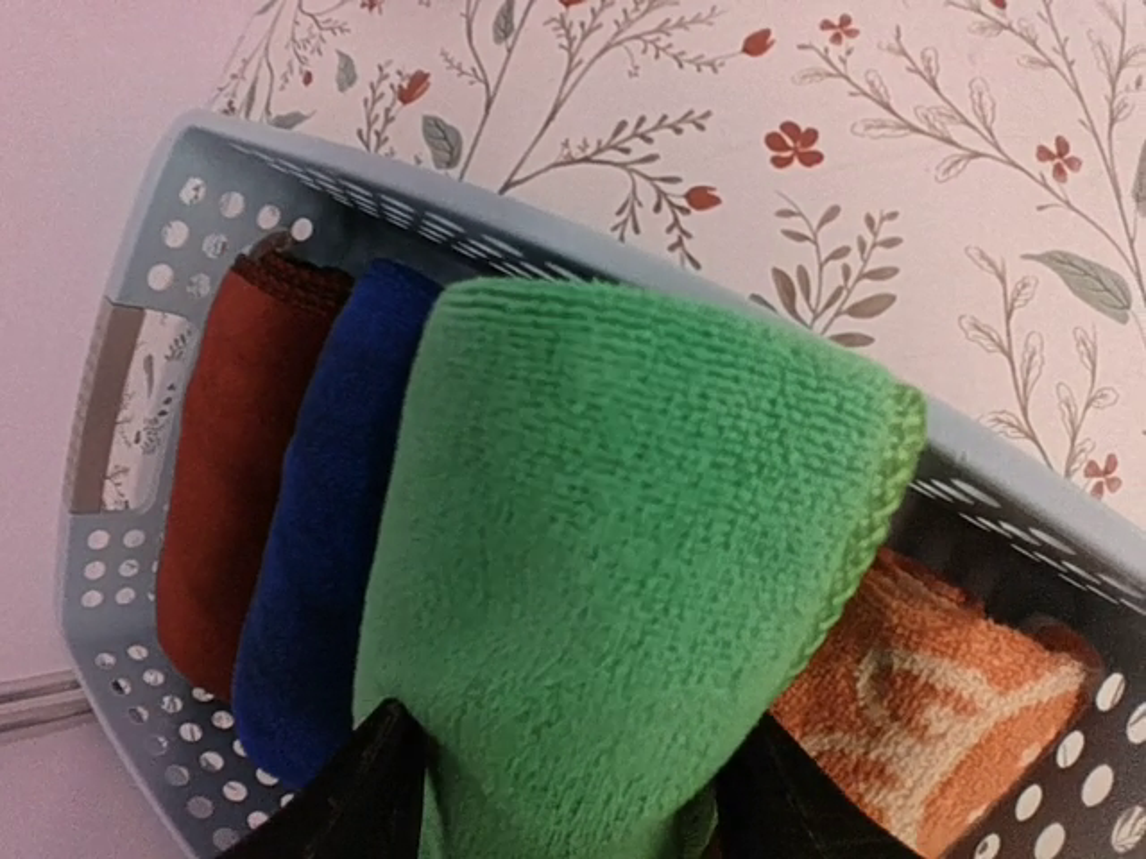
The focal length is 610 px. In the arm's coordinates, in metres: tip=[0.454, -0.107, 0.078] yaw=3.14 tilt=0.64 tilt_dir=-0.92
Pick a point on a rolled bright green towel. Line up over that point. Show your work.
Rolled bright green towel: pixel (609, 555)
Going straight down, the gripper lands at: (569, 729)
Offset right in the image ≈ 0.016 m
Offset up in the image ≈ 0.035 m
Image right, in the arm's axes = (cos(yaw), sin(yaw)) = (cos(3.14), sin(3.14)) = (-1.000, 0.002)
Image up, in the arm's axes = (-sin(yaw), cos(yaw)) = (-0.002, -1.000)
Move = offset right × image right + offset up × image up = 0.016 × (-1.000, 0.002) + 0.035 × (-0.002, -1.000) = (-0.016, -0.035) m
New position = tip + move = (0.454, -0.107) + (-0.016, -0.035) = (0.438, -0.142) m
Distance to move = √((-0.016)² + (-0.035)²) = 0.038 m
Lined up already (within 0.02 m)? 0.038 ≥ 0.02, so no
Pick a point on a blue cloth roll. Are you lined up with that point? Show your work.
Blue cloth roll: pixel (323, 537)
Going straight down, the gripper lands at: (569, 729)
Offset right in the image ≈ -0.063 m
Offset up in the image ≈ 0.028 m
Image right, in the arm's axes = (cos(yaw), sin(yaw)) = (cos(3.14), sin(3.14)) = (-1.000, 0.002)
Image up, in the arm's axes = (-sin(yaw), cos(yaw)) = (-0.002, -1.000)
Move = offset right × image right + offset up × image up = -0.063 × (-1.000, 0.002) + 0.028 × (-0.002, -1.000) = (0.063, -0.028) m
New position = tip + move = (0.454, -0.107) + (0.063, -0.028) = (0.517, -0.135) m
Distance to move = √(0.063² + (-0.028)²) = 0.069 m
Lined up (within 0.02 m)? 0.069 ≥ 0.02, so no
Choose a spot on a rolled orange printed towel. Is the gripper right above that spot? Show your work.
Rolled orange printed towel: pixel (932, 698)
Going straight down, the gripper lands at: (569, 729)
Offset right in the image ≈ 0.060 m
Offset up in the image ≈ 0.005 m
Image right, in the arm's axes = (cos(yaw), sin(yaw)) = (cos(3.14), sin(3.14)) = (-1.000, 0.002)
Image up, in the arm's axes = (-sin(yaw), cos(yaw)) = (-0.002, -1.000)
Move = offset right × image right + offset up × image up = 0.060 × (-1.000, 0.002) + 0.005 × (-0.002, -1.000) = (-0.060, -0.005) m
New position = tip + move = (0.454, -0.107) + (-0.060, -0.005) = (0.394, -0.112) m
Distance to move = √((-0.060)² + (-0.005)²) = 0.060 m
Lined up (within 0.02 m)? 0.060 ≥ 0.02, so no
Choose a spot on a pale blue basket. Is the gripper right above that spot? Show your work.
Pale blue basket: pixel (538, 242)
Going straight down, the gripper lands at: (569, 729)
Offset right in the image ≈ 0.000 m
Offset up in the image ≈ 0.079 m
Image right, in the arm's axes = (cos(yaw), sin(yaw)) = (cos(3.14), sin(3.14)) = (-1.000, 0.002)
Image up, in the arm's axes = (-sin(yaw), cos(yaw)) = (-0.002, -1.000)
Move = offset right × image right + offset up × image up = 0.000 × (-1.000, 0.002) + 0.079 × (-0.002, -1.000) = (0.000, -0.079) m
New position = tip + move = (0.454, -0.107) + (0.000, -0.079) = (0.454, -0.186) m
Distance to move = √(0.000² + (-0.079)²) = 0.079 m
Lined up (within 0.02 m)? 0.079 ≥ 0.02, so no
